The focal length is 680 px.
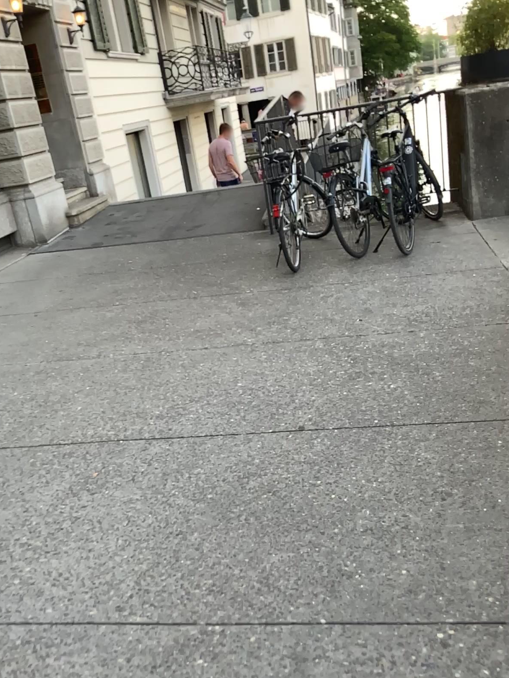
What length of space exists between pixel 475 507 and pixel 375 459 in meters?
0.46

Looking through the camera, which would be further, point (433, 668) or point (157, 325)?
point (157, 325)

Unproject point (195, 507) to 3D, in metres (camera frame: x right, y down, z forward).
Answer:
(-0.22, 0.62, 2.51)

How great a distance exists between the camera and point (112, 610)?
2.05 metres

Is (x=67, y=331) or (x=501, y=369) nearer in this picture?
(x=501, y=369)

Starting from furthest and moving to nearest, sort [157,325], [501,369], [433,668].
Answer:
[157,325] → [501,369] → [433,668]

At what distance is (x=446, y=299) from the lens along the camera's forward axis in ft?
14.2

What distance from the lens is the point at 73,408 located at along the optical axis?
3.53 metres

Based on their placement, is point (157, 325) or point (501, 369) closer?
point (501, 369)

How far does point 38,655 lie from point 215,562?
0.59 metres

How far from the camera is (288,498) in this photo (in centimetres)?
250

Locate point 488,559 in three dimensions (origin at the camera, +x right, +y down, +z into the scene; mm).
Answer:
(702, 663, 2060)

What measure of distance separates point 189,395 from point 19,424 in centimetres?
87

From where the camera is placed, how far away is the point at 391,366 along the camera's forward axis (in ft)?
11.4

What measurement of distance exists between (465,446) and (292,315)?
198cm

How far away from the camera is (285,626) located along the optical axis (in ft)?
6.25

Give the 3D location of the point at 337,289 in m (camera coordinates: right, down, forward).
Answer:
(0.59, -0.35, 4.85)

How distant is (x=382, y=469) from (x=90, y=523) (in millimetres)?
1109

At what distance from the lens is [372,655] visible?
5.81ft

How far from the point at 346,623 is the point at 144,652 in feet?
1.86

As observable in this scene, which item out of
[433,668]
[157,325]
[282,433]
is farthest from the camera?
[157,325]

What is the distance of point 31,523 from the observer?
8.34 ft

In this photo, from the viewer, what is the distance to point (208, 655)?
184 centimetres
